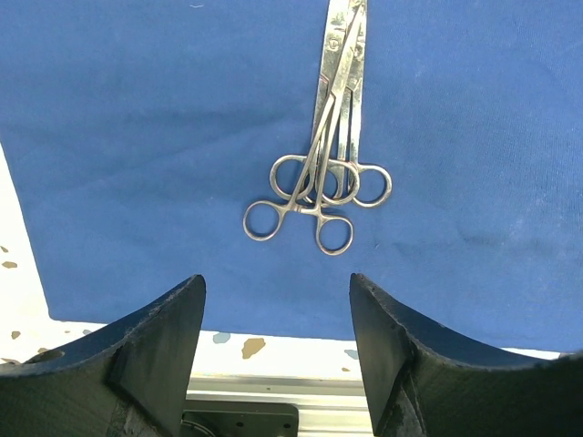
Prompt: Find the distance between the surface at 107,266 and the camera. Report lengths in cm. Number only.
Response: 24.2

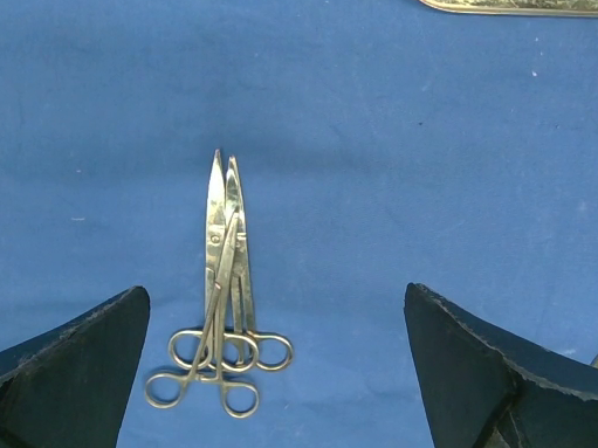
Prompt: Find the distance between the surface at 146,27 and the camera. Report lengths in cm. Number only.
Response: 20.8

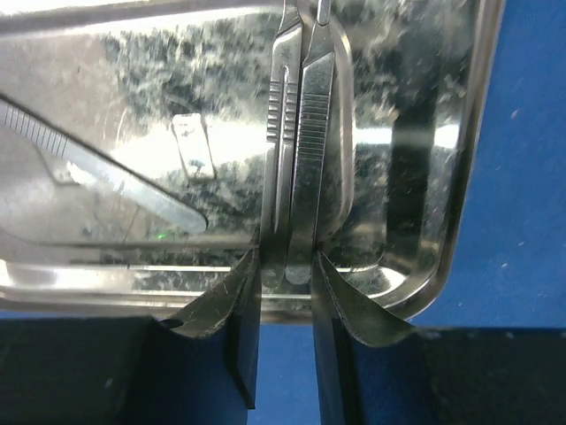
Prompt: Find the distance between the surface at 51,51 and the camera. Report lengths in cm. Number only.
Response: 11.3

